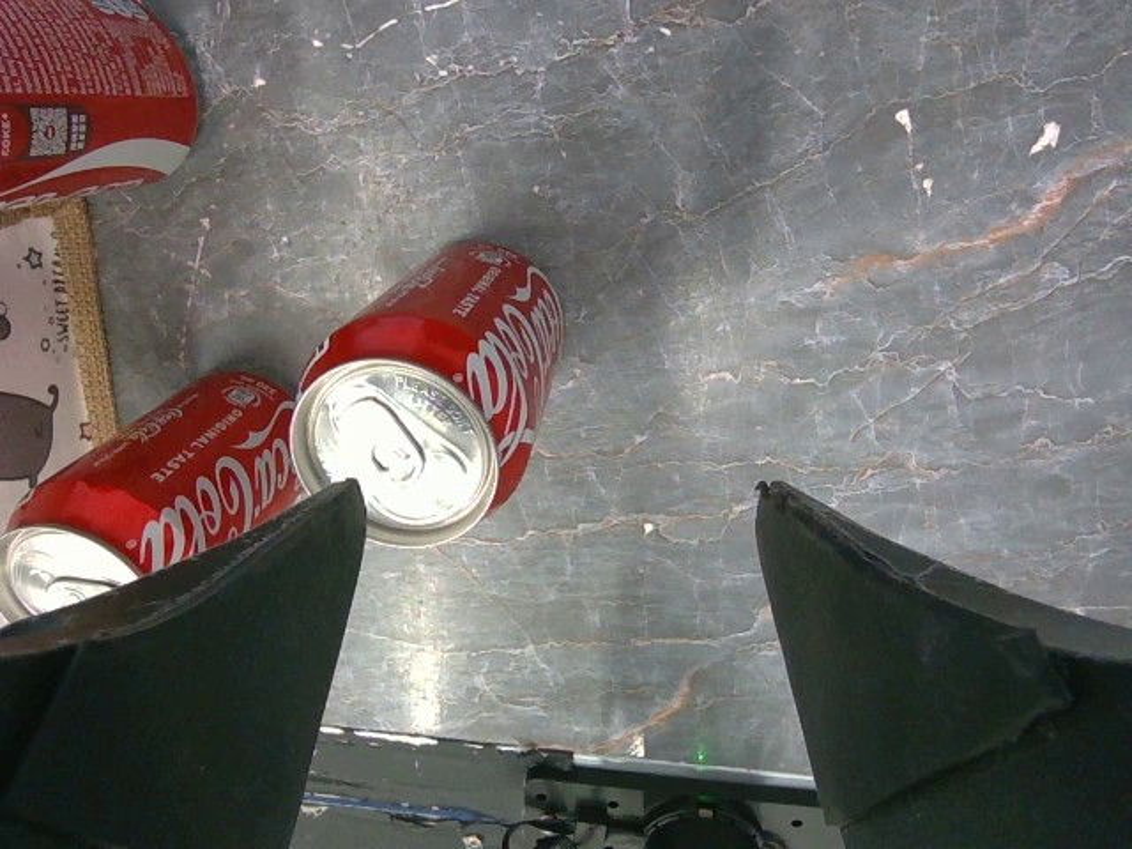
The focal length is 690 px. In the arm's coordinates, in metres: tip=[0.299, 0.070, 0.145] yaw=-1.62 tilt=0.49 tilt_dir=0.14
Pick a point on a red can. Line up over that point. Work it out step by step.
Red can: at (198, 469)
Where the gripper would land: (593, 333)
Offset right in the image ≈ -0.128 m
Offset up in the image ≈ -0.030 m
Image right, in the arm's axes = (cos(yaw), sin(yaw)) = (cos(-1.62), sin(-1.62)) = (-0.049, -0.999)
Image up, in the arm's axes = (-sin(yaw), cos(yaw)) = (0.999, -0.049)
Move = offset right × image right + offset up × image up = -0.128 × (-0.049, -0.999) + (-0.030) × (0.999, -0.049) = (-0.024, 0.129) m
New position = tip + move = (0.299, 0.070) + (-0.024, 0.129) = (0.275, 0.199) m
Length of the move = √((-0.024)² + 0.129²) = 0.131 m
Lined up before the move (within 0.02 m)? 0.131 ≥ 0.02, so no
